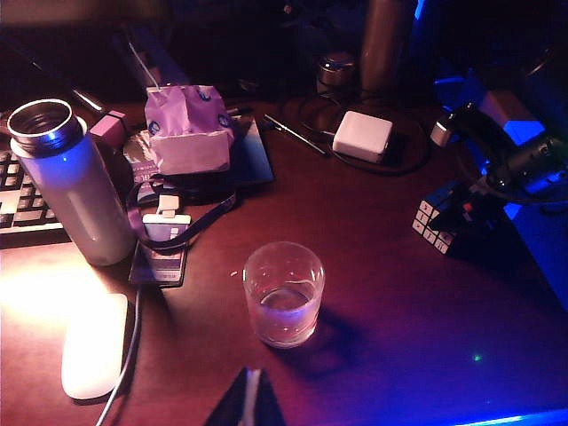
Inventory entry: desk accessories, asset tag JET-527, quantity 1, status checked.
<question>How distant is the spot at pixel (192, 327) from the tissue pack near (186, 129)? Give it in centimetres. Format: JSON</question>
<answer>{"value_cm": 24.9}</answer>
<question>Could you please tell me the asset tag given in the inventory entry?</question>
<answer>JET-527</answer>
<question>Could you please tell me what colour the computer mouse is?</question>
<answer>White</answer>
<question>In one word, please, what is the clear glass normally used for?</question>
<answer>Drinking</answer>
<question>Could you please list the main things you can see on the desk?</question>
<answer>There is a glass, an open bottle, a computer mouse, part of a keyboard, a tissue pack, a lanyard with a card, a white charger and a puzzle cube.</answer>
